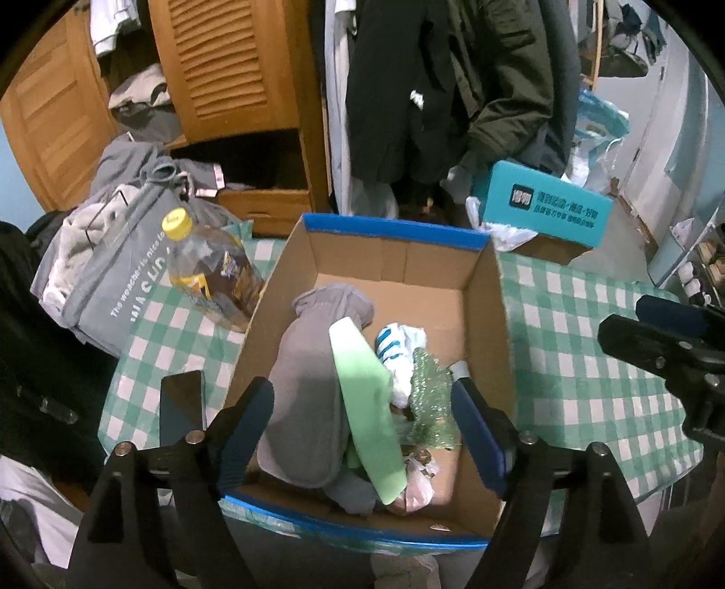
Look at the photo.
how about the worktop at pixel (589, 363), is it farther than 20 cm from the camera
Yes
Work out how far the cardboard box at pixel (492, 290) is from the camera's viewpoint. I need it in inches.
10 in, roughly.
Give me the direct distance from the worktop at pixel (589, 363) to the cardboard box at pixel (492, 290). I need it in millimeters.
Approximately 241 mm.
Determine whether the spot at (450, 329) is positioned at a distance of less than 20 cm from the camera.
No
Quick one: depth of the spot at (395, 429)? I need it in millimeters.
Maybe 228 mm.
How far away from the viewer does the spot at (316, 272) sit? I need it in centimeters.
Maybe 39 cm.
